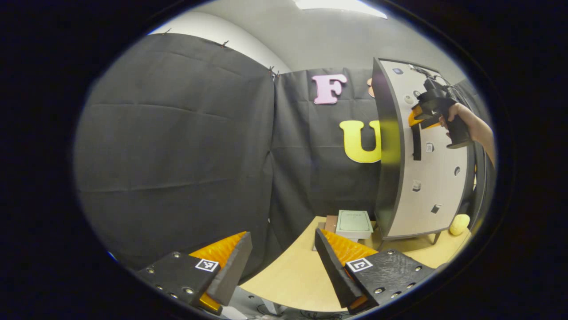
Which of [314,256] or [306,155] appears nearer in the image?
[314,256]

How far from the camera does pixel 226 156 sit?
0.734 m

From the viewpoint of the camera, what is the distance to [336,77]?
95.6cm

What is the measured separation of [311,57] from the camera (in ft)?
6.610

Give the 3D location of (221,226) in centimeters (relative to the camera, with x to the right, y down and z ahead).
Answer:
(-33.9, 40.2, 64.9)

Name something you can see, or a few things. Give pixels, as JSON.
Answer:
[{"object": "cabinet", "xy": [421, 155]}]

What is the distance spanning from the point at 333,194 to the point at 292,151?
452 millimetres

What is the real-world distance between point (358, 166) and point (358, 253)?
86.8cm

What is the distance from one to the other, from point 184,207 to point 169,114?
488mm

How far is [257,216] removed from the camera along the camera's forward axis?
0.865m

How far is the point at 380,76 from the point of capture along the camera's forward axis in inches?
15.89

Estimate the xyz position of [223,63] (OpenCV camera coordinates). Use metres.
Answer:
(-0.406, -0.763, 0.682)

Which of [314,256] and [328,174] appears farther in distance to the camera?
[328,174]

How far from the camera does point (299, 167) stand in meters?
0.991

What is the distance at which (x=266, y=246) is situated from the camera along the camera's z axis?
2.989ft

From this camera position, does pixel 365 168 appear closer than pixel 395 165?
No

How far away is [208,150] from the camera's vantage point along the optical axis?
0.645 meters

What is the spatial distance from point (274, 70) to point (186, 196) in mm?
1503
